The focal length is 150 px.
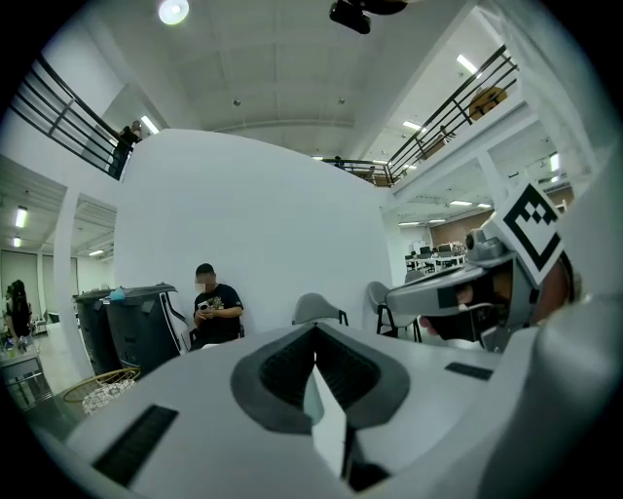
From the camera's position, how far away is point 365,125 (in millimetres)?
3976

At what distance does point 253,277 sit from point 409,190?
383.2cm

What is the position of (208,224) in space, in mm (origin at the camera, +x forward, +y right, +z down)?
(1429, -1140, -279)

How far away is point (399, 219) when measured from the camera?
5.245 metres

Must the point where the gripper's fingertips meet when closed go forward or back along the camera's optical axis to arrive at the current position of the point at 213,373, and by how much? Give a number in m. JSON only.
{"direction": "back", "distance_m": 0.063}

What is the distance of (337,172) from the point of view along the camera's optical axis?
1735 mm

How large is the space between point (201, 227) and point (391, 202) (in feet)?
13.410

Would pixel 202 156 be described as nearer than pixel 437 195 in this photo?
Yes

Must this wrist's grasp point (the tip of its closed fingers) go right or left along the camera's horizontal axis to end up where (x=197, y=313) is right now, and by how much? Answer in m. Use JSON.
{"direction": "left", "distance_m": 0.971}

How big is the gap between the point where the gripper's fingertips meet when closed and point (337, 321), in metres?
1.450

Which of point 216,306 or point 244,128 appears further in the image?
point 244,128

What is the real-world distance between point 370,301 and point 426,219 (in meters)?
5.926

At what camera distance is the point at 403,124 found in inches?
148.47

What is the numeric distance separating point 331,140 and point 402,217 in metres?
4.239

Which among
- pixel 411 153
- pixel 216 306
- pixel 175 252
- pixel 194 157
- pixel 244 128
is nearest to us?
pixel 216 306

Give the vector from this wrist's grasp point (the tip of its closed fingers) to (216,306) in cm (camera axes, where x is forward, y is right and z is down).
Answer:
(105.6, -88.0, 46.8)

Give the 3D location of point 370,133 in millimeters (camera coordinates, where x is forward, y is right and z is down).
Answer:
(4022, 1986, -3959)

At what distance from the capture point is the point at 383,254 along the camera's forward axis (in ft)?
5.613

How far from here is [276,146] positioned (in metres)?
1.656

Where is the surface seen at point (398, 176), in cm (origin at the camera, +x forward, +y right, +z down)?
(372.2, 256.5, -215.6)

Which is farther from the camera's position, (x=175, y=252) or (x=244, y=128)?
(x=244, y=128)

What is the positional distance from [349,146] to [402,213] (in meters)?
3.455

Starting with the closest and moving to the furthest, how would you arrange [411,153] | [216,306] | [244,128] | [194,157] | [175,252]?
[216,306] < [175,252] < [194,157] < [411,153] < [244,128]

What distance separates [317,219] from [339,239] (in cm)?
32.6

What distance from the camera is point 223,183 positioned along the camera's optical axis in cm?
150.2

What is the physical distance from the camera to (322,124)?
14.262ft

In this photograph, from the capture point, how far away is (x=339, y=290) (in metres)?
1.581
